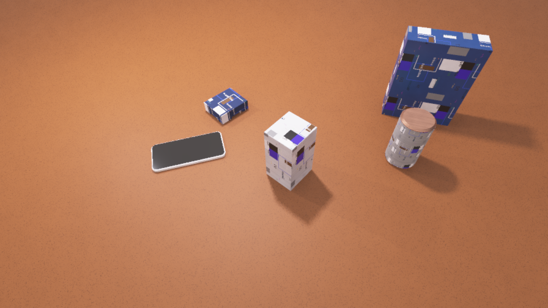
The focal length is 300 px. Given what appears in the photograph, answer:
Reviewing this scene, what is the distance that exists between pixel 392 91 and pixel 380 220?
0.305 m

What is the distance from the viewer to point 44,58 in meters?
0.945

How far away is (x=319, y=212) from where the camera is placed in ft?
1.944

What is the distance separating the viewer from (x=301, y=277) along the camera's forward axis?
0.517 metres

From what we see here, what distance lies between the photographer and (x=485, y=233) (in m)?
0.560

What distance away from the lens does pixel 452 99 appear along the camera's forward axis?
67.4 cm

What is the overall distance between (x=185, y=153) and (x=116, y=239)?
21.9 cm

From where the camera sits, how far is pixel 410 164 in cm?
64.1

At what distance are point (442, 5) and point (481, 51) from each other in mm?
671

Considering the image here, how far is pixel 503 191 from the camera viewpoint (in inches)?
24.20

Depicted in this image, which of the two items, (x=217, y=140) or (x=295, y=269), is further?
(x=217, y=140)

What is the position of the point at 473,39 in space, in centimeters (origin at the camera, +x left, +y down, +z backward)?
(-39.3, -22.6, -59.9)

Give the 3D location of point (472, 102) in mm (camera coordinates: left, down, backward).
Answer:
(-511, -133, -783)

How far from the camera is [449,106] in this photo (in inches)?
27.13

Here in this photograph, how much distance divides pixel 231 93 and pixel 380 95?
391 millimetres

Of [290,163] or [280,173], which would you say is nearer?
[290,163]

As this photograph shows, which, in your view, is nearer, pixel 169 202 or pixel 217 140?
pixel 169 202

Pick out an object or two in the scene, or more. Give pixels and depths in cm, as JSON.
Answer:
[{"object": "can", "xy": [410, 137], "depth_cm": 58.0}, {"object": "box", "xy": [289, 150], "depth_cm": 52.8}, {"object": "phone", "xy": [187, 151], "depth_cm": 68.6}]
